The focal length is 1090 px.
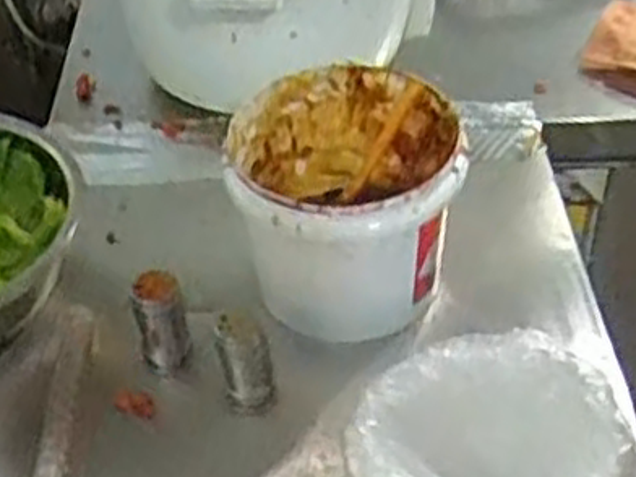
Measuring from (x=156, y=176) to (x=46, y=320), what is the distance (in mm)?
198

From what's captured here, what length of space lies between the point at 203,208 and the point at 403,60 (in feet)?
0.83

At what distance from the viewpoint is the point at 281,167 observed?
3.117ft

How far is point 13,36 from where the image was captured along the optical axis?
1.38m

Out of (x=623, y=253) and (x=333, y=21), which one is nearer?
(x=333, y=21)

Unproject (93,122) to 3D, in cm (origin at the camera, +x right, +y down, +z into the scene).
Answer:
(-22.8, -11.7, 112.0)

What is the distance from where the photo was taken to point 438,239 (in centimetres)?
87.2

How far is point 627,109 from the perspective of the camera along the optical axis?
3.479ft

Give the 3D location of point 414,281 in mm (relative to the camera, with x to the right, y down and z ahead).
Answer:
(78, 35, 881)

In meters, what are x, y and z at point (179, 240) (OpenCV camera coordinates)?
(-0.129, 0.003, 1.018)

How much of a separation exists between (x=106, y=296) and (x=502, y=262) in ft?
1.26

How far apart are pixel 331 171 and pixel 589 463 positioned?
39.1 cm

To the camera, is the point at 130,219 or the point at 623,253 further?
the point at 623,253

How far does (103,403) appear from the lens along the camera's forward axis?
87.4 centimetres

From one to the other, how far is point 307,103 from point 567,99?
309mm

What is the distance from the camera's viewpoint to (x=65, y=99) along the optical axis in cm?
114.0

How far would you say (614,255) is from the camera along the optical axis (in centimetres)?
117.7

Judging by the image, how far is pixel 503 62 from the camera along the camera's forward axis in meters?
1.09

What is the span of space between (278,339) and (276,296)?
0.05 metres

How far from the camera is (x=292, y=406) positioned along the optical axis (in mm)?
933
